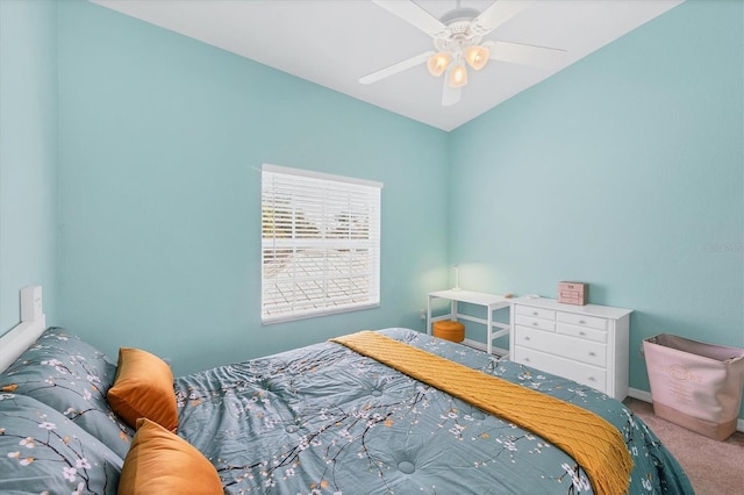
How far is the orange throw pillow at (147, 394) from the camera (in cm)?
117.4
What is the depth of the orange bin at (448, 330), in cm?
351.4
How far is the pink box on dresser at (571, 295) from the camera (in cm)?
287.3
